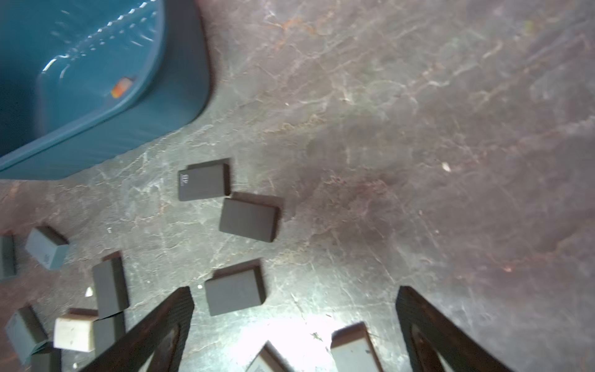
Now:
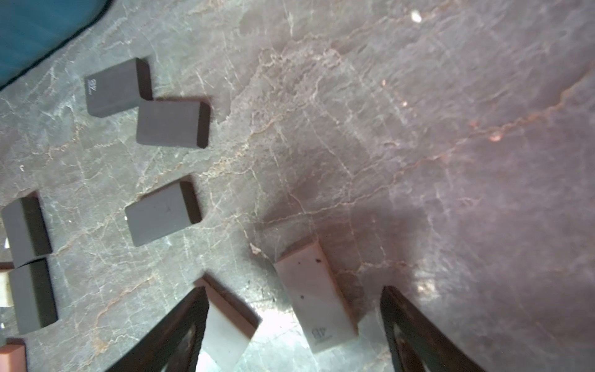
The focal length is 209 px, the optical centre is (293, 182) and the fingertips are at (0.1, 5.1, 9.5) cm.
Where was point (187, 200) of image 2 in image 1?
[258, 283]
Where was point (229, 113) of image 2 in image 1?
[294, 215]
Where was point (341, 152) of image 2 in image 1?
[385, 261]
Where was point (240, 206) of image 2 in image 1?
[299, 291]
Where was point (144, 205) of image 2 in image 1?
[222, 283]
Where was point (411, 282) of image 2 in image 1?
out of view
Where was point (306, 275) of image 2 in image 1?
[357, 363]
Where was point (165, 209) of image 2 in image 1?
[240, 290]
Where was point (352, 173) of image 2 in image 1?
[394, 279]
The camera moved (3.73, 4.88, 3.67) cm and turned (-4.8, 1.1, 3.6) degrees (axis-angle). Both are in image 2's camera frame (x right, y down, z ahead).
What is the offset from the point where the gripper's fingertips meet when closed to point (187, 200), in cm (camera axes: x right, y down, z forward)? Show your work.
Same point in image 1: (258, 283)
Lens distortion: small
Without the rotation = (258, 283) rotated by (4.8, -1.1, -3.6) degrees = (261, 264)
Shift in x = 261 - 187 = 74 px
Pixels from centre = 261 - 293 = -32 px
Depth = (focal length * move right - pixels from centre * move ahead) / shift = (209 * 3.73 - (-32) * 3.67) / 74 = (779.57 - (-117.44)) / 74 = 897.01 / 74 = 12.1 cm
Right of the camera = (x - centre x) * depth / focal length = (187 - 293) * 12.1 / 209 = -6.1 cm
Down from the camera = (y - centre y) * depth / focal length = (200 - 182) * 12.1 / 209 = 1.0 cm
Offset = (right, down, depth) - fingertips = (-6.1, 1.0, 12.1) - (0.1, 5.1, 9.5) = (-6.2, -4.1, 2.6) cm
Would the fingertips close on that exact spot? no
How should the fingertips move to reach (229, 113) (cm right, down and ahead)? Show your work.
Same point in image 1: (294, 215)
Lens distortion: small, but non-square pixels can throw off triangulation
Depth ~ 12.5 cm
Right of the camera ~ -3.9 cm
Down from the camera ~ -3.8 cm
Offset = (right, down, depth) - fingertips = (-3.9, -3.8, 12.5) - (0.1, 5.1, 9.5) = (-4.0, -8.9, 3.0) cm
Would the fingertips close on that exact spot? no
